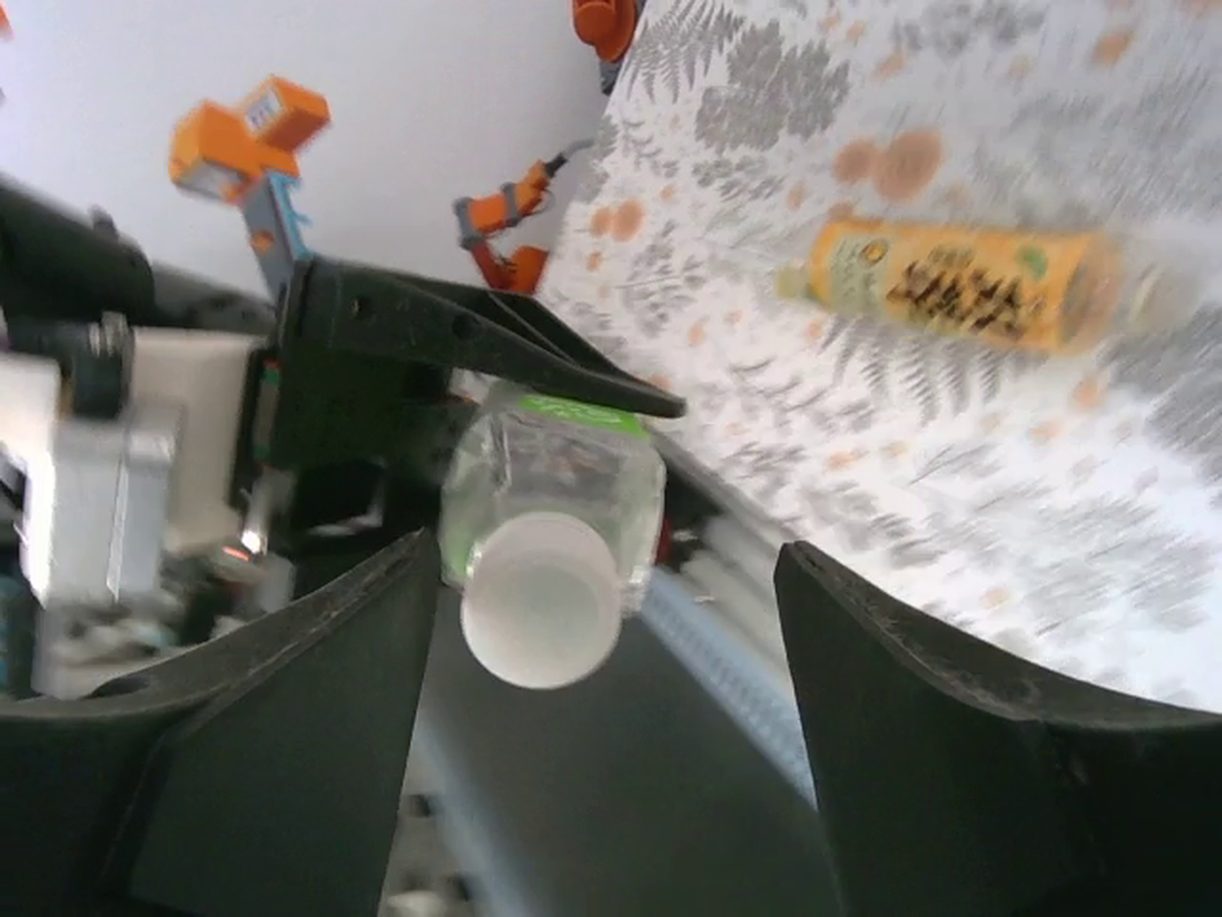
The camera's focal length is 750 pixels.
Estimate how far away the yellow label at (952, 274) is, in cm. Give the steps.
Actual size ~ 5.6 cm
Edges: (949, 331), (955, 226)
Apparent size = sqrt((955 - 949)**2 + (331 - 226)**2) = 105 px
Depth = focal length * actual size / apparent size = 750 * 5.6 / 105 = 40.0 cm
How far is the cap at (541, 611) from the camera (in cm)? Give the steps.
Actual size ~ 3.5 cm
Edges: (541, 512), (541, 688)
Apparent size = 688 - 512 = 176 px
Depth = focal length * actual size / apparent size = 750 * 3.5 / 176 = 14.9 cm
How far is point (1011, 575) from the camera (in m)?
0.415
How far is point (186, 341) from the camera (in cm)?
19.2
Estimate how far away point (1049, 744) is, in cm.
5.5
